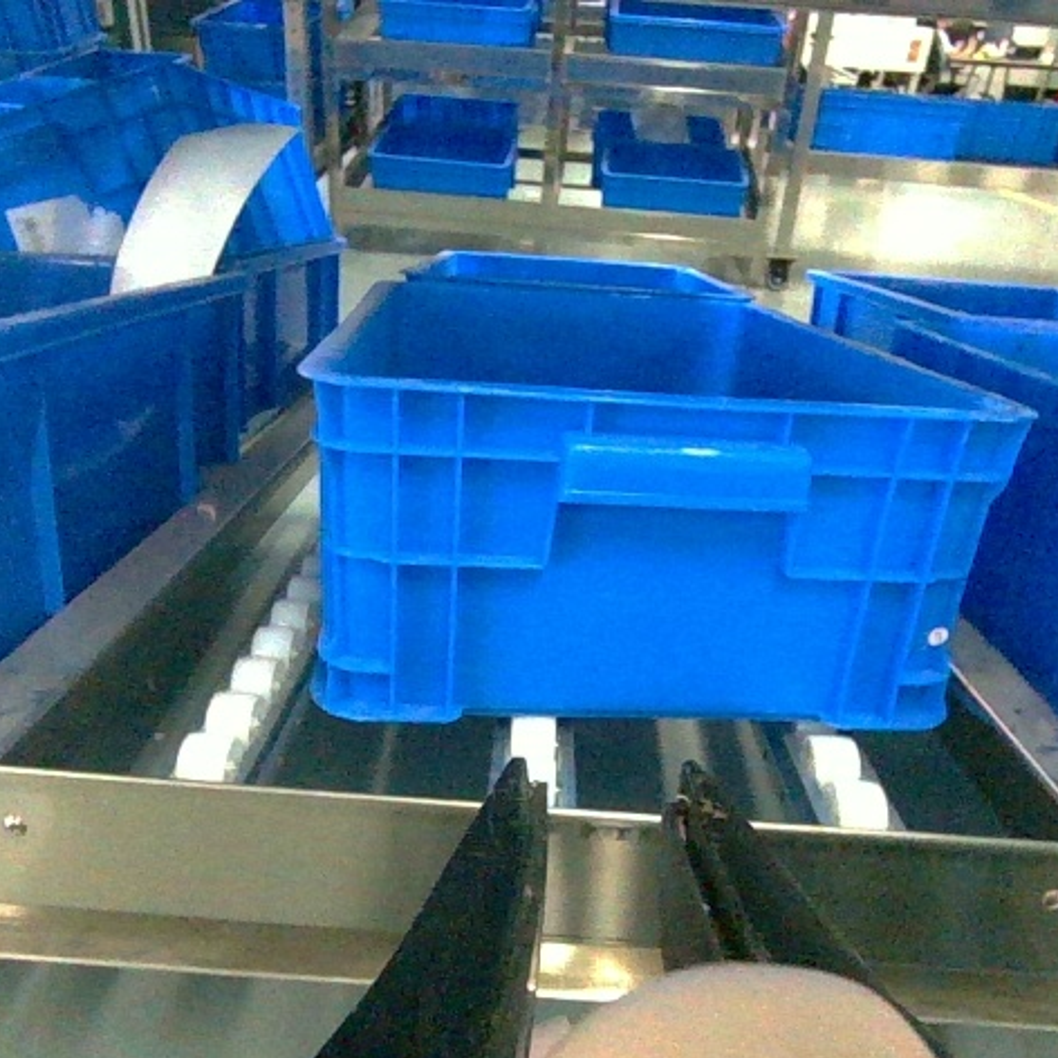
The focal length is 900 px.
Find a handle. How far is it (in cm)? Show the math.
Location: (608, 469)
Opposite edges: (563, 468), (810, 479)
Apparent span = sqrt((810 - 563)^2 + (479 - 468)^2) = 247 px
Real span: about 10.2 cm
Distance = focal length * real span / apparent span = 900 * 10.2 / 247 = 37.2 cm
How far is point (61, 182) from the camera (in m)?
0.747
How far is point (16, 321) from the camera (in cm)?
40.1
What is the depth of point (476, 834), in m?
0.085
